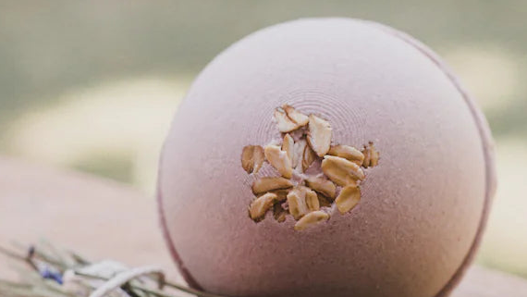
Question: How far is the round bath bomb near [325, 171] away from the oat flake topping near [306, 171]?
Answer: 4 mm

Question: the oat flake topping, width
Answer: 26 mm

